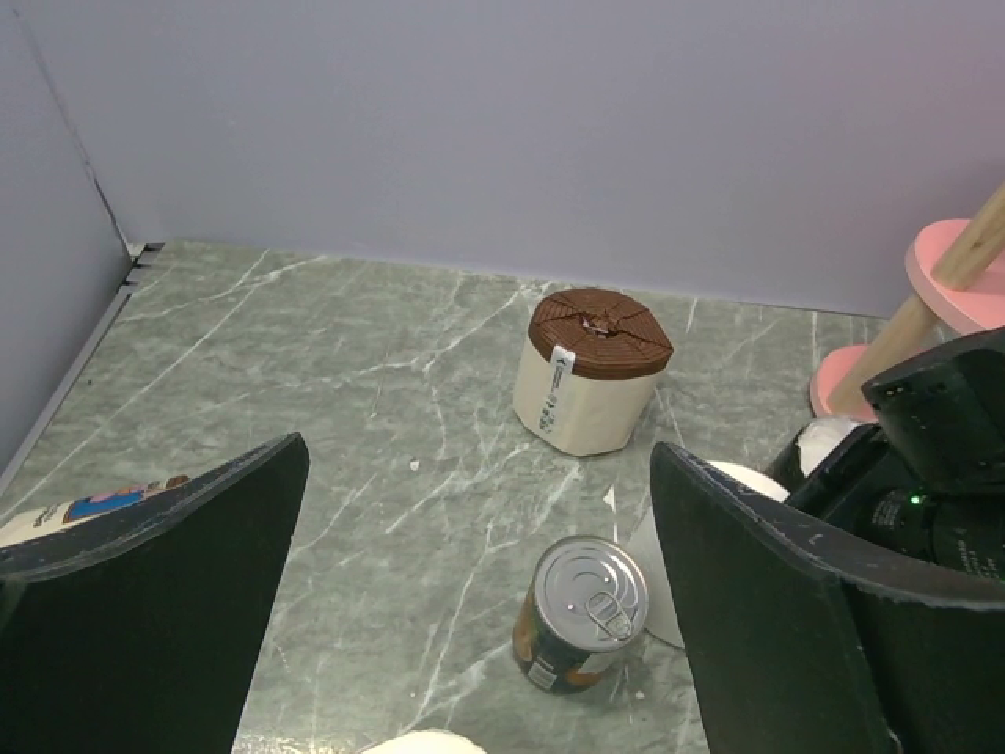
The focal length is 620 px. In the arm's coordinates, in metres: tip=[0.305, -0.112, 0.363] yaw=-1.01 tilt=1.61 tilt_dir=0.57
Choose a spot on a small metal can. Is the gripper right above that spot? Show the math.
Small metal can: at (581, 611)
Going straight down, the gripper lands at: (419, 752)
Offset right in the image ≈ 0.089 m
Offset up in the image ≈ 0.060 m
Image right, in the arm's axes = (cos(yaw), sin(yaw)) = (cos(-1.01), sin(-1.01)) = (0.532, -0.847)
Image up, in the arm's axes = (-sin(yaw), cos(yaw)) = (0.847, 0.532)
Move = offset right × image right + offset up × image up = 0.089 × (0.532, -0.847) + 0.060 × (0.847, 0.532) = (0.098, -0.043) m
New position = tip + move = (0.305, -0.112) + (0.098, -0.043) = (0.403, -0.155) m
Distance to move = √(0.098² + (-0.043)²) = 0.107 m
Lined up (within 0.02 m)? 0.107 ≥ 0.02, so no
